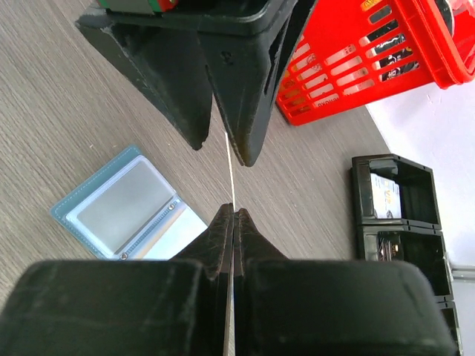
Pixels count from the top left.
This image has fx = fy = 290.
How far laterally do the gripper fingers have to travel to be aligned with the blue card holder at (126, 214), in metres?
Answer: Left 0.11 metres
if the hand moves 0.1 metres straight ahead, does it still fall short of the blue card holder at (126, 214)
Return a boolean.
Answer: False
